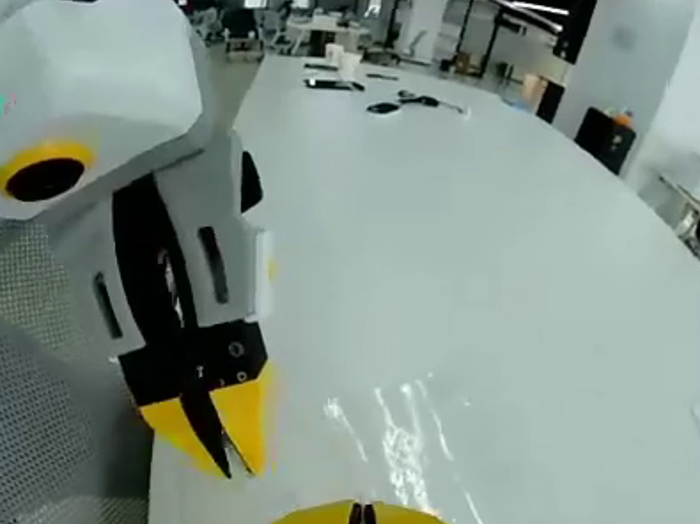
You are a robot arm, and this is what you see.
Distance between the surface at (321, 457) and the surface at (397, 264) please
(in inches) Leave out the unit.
9
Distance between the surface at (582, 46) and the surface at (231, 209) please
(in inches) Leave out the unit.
146
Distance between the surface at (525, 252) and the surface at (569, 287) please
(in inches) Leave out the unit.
3
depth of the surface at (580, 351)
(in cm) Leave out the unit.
34
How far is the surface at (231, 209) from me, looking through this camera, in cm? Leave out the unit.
12
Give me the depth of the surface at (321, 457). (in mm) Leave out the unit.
216
